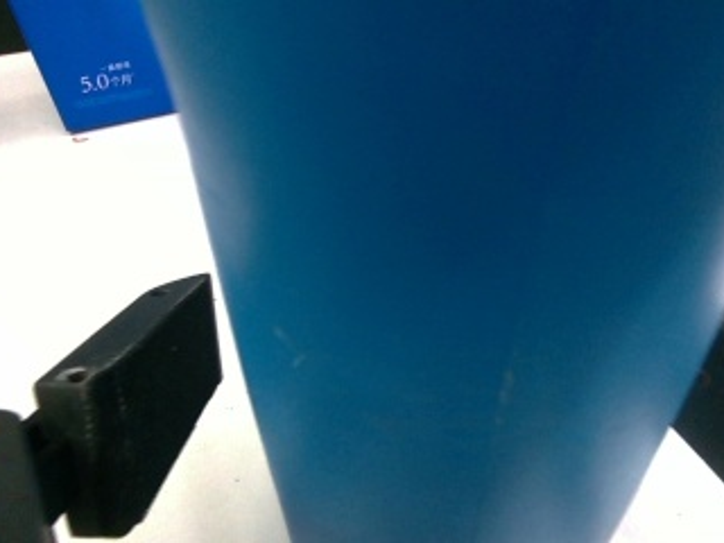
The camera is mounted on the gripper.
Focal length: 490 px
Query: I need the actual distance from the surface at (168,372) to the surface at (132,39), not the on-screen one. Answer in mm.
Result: 314mm
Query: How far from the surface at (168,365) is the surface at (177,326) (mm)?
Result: 7mm
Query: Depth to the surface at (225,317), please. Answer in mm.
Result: 208mm
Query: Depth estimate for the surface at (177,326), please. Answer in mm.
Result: 85mm
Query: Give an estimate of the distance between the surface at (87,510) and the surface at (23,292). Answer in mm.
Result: 191mm
